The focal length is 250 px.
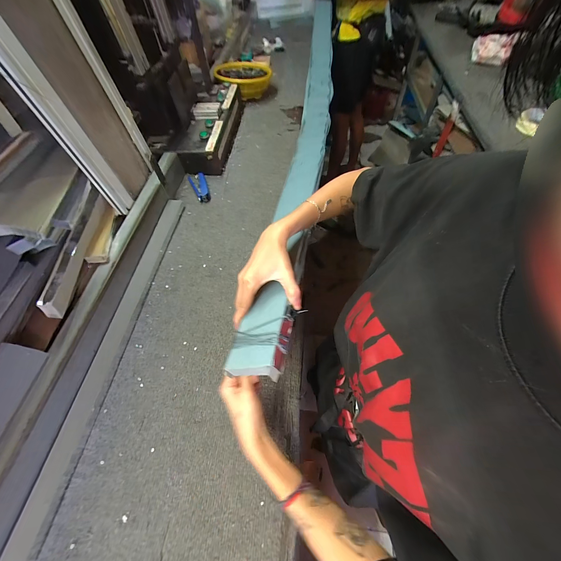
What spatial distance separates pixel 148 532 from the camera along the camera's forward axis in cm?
35.4

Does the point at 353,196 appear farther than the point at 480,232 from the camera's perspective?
Yes

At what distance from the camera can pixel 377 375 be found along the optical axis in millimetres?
260

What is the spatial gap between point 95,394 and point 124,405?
62 millimetres

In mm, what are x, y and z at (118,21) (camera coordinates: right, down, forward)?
(-355, -567, 537)

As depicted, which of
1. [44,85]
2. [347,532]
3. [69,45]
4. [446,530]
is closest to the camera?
[446,530]

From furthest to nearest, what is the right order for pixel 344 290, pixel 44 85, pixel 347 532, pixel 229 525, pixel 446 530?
pixel 344 290 → pixel 44 85 → pixel 229 525 → pixel 347 532 → pixel 446 530

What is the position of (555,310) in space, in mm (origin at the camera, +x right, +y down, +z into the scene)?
(161, 18, 144)

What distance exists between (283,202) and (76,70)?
1.516 feet

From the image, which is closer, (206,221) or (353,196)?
(353,196)

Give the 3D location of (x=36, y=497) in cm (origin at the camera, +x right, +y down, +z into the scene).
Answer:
(-37.8, 33.6, 38.0)

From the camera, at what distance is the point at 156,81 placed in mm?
688

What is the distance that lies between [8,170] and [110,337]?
328mm

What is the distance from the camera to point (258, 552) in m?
0.337

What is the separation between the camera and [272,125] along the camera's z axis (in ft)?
2.992

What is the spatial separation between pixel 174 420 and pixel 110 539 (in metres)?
0.160

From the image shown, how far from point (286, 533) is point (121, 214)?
700mm

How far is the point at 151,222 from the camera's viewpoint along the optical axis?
2.040 ft

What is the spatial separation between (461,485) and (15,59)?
0.730 meters

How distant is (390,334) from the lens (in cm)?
24.5

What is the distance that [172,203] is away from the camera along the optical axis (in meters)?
0.689

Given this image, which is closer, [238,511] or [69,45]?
[238,511]

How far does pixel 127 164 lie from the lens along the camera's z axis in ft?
1.931
